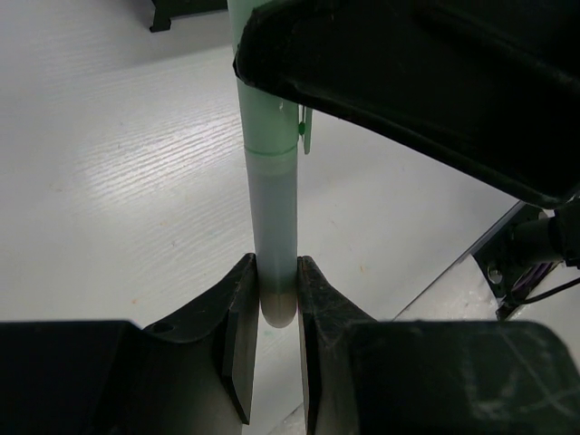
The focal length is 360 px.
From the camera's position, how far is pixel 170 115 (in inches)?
13.20

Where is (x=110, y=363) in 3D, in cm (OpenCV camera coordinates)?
(-1.7, 1.3, 3.2)

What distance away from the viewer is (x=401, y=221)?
44.4cm

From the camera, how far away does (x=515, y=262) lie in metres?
0.518

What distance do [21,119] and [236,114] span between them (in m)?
0.183

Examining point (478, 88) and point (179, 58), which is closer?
point (478, 88)

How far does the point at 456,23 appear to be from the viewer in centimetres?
6.5

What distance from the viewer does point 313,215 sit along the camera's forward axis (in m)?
0.386

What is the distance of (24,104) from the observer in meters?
0.282

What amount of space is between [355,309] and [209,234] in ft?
0.854

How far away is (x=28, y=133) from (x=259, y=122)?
0.282 metres

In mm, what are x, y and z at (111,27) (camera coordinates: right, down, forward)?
(-169, -182, 327)

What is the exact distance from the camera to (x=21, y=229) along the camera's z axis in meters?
0.263

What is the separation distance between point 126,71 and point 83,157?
3.67 inches

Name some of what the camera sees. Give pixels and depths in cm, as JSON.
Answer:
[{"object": "table", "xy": [110, 181], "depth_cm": 29.9}, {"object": "green marker", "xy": [273, 208], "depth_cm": 10.3}]

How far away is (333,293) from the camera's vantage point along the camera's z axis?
0.324 ft

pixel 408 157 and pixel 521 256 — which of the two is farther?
pixel 521 256

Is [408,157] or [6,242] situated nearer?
[6,242]
